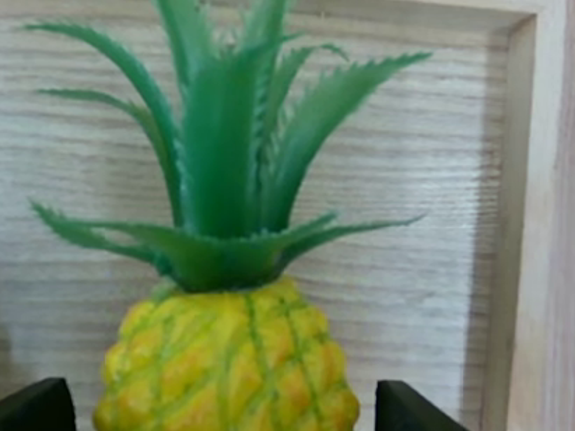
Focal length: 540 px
### So how far is the point at 505,188 from the point at 153,37? Use inches.
roughly 4 in

### Distance of the point at 574,258 from the lens? Use inches.
roughly 7 in

### Give me the depth of the point at 153,37. Use inches.
roughly 6 in

### Along the viewing direction, how far away is the point at 398,7? Use inches.
roughly 6 in

### Let me know the depth of the point at 413,104. Use inches.
roughly 6 in

### What depth would a depth sensor at the camera report for the point at 505,188? Use inches.
roughly 6 in

### how far between the point at 574,258 and the point at 413,104
Use inches.
roughly 3 in

